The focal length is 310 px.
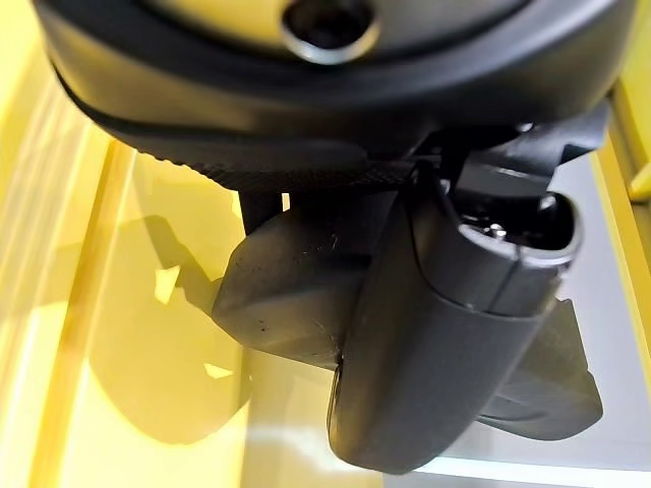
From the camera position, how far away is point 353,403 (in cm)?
8.2

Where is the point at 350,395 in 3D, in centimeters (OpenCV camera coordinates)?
(0.3, 3.8, 8.3)

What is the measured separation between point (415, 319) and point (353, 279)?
22mm

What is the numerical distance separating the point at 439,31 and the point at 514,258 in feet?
0.114

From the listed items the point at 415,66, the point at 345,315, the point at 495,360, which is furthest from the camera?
the point at 345,315

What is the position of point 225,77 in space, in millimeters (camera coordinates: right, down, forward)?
(-16, -25, 43)

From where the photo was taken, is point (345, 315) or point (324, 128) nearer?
point (324, 128)

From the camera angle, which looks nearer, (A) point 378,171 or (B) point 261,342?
(A) point 378,171

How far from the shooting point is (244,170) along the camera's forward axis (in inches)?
2.47

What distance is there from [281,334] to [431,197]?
0.069m

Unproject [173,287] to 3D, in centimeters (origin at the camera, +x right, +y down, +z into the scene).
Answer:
(-7.6, 1.4, 14.1)

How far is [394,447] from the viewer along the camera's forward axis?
0.267 ft

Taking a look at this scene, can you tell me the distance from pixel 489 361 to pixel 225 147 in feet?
0.214

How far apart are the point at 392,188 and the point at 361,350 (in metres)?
0.041

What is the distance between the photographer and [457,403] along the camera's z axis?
0.070 meters

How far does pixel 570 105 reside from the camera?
1.88 inches

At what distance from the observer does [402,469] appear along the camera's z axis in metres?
0.089

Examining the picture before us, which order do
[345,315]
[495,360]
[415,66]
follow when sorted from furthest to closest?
[345,315] > [495,360] > [415,66]

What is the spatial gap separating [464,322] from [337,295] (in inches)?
1.36

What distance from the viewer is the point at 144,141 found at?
5.5 cm

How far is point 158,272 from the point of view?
13.4cm

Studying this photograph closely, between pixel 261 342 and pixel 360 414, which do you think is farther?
pixel 261 342

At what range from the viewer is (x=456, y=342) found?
0.060 m
